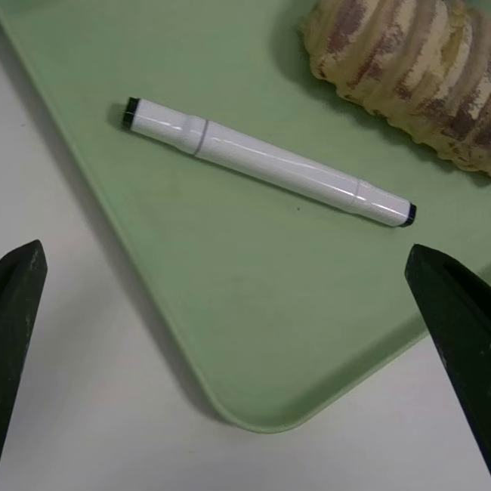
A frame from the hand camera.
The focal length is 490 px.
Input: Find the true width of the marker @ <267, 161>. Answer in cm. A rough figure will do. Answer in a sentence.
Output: Edge to edge, the marker @ <267, 161> spans 2 cm.
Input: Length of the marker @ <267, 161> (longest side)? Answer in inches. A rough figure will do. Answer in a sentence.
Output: Measured end to end, the marker @ <267, 161> is approximately 6 in.
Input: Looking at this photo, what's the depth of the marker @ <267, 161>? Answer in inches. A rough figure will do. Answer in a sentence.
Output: In this image, the depth of the marker @ <267, 161> is roughly 9 in.
